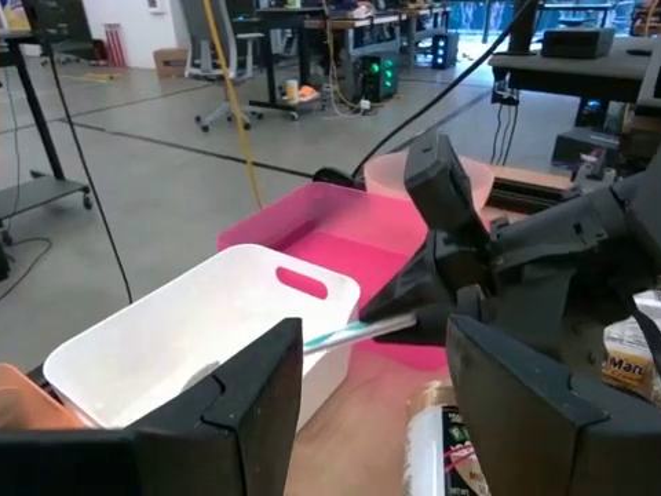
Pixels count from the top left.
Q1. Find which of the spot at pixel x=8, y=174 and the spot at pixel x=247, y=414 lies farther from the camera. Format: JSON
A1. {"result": "spot at pixel x=8, y=174"}

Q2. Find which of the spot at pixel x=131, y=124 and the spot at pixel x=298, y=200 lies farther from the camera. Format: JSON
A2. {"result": "spot at pixel x=131, y=124"}

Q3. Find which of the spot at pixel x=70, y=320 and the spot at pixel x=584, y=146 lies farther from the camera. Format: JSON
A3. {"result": "spot at pixel x=584, y=146"}

